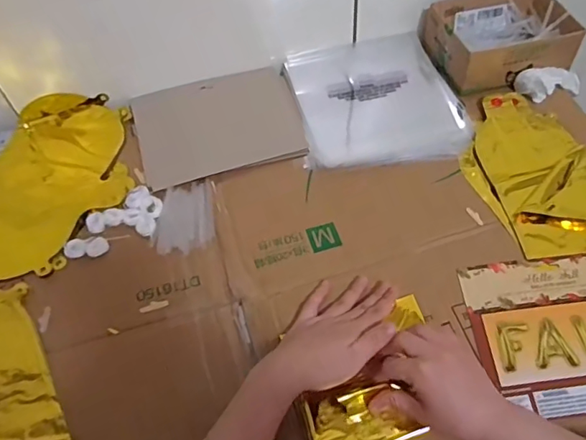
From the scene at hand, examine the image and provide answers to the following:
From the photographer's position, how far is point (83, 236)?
590mm

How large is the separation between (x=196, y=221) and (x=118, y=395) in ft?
0.64

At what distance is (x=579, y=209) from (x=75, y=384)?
1.870 ft

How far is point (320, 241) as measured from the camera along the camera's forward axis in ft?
1.88

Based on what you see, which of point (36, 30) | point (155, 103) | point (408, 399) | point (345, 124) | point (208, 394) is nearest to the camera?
point (408, 399)

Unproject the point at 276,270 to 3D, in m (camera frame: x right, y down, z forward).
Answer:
(-0.015, 0.054, 0.557)

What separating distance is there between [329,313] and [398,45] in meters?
0.46

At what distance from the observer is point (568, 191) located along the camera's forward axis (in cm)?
57.4

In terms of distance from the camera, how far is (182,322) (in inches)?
20.84

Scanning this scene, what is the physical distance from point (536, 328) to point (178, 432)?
35.7 centimetres

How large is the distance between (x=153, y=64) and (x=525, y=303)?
1.859 feet

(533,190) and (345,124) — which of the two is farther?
(345,124)

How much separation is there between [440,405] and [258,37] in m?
0.56

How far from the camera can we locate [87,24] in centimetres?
66.0

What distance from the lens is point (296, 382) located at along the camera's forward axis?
41.9cm

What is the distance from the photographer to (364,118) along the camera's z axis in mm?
850

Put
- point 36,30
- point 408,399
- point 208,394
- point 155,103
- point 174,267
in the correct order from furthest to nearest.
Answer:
point 155,103
point 36,30
point 174,267
point 208,394
point 408,399

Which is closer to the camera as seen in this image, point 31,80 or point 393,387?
point 393,387

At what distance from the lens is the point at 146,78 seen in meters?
0.73

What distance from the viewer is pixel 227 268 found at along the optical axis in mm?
560

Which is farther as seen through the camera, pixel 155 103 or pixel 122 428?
pixel 155 103

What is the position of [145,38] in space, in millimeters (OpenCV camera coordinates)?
(-191, -241, 703)

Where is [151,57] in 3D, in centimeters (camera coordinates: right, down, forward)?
(-18.6, -22.1, 71.7)
